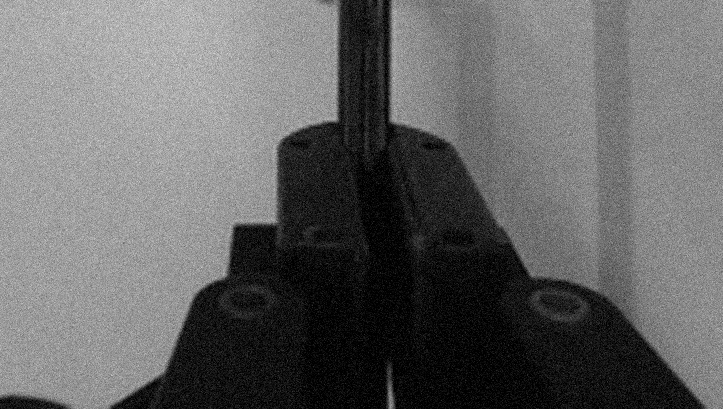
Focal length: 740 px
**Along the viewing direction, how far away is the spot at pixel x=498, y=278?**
0.075m

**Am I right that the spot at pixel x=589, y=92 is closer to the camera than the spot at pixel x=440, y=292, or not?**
no

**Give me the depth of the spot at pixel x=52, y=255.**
0.171m

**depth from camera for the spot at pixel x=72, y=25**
0.170m

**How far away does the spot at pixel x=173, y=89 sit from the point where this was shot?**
0.171m

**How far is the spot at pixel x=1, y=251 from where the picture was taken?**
0.170m

